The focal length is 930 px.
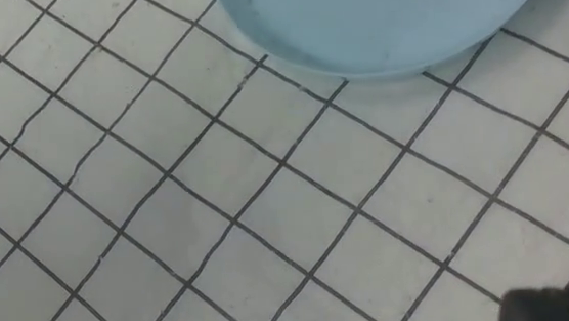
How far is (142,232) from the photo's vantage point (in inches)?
19.04

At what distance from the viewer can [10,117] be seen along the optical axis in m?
0.54

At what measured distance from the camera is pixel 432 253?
0.44 m

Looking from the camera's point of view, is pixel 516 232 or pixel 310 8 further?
pixel 310 8

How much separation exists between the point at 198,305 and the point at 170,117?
110mm

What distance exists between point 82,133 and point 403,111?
7.08 inches

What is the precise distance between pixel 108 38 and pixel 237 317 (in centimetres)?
19.3

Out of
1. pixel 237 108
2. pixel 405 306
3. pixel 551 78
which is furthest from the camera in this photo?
pixel 237 108

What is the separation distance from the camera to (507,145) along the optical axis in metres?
0.46

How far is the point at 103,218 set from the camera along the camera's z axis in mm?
493

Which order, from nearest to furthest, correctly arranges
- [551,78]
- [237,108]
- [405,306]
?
[405,306]
[551,78]
[237,108]

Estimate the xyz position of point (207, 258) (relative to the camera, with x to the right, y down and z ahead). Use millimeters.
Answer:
(-39, 50, 469)

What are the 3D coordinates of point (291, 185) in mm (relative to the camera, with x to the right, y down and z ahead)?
(3, 13, 476)

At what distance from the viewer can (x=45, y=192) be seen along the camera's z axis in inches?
20.02

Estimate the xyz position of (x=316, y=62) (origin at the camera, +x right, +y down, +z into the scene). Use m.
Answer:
(0.017, -0.052, 0.497)

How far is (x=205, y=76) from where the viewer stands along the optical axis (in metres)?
0.52

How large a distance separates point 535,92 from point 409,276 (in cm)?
11.0

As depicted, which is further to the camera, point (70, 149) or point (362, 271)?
point (70, 149)

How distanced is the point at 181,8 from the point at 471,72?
0.17 metres

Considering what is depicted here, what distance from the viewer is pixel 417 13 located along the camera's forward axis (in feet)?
1.63

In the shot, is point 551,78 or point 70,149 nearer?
point 551,78

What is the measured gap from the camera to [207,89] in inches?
20.14

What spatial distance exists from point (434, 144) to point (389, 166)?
25 mm
